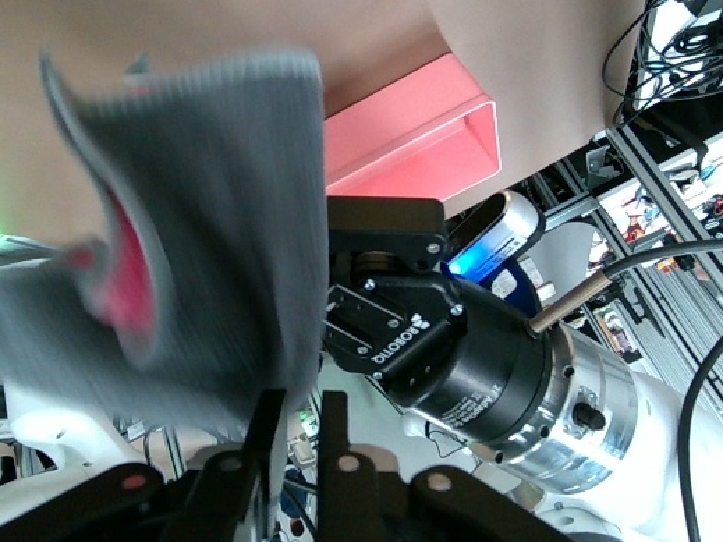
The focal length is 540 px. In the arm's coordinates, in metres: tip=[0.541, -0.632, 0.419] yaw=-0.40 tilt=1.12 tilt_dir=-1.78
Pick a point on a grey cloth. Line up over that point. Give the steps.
Grey cloth: at (209, 153)
Spot straight below the gripper: (275, 343)
Gap right in the picture ≈ 0.003 m
Gap up in the picture ≈ 0.040 m
Picture right, in the arm's axes = (cos(yaw), sin(yaw)) = (cos(-0.40), sin(-0.40)) = (0.921, -0.389)
Picture up, in the arm's axes = (-sin(yaw), cos(yaw)) = (0.389, 0.921)
Move = gap right × picture right + gap up × picture up = 0.003 × (0.921, -0.389) + 0.040 × (0.389, 0.921) = (0.018, 0.036) m
Target = tip + move = (0.541, -0.632) + (0.018, 0.036) = (0.559, -0.596) m
Length of the move = √(0.018² + 0.036²) = 0.040 m
Already lined up (within 0.02 m)? 0.040 ≥ 0.02, so no
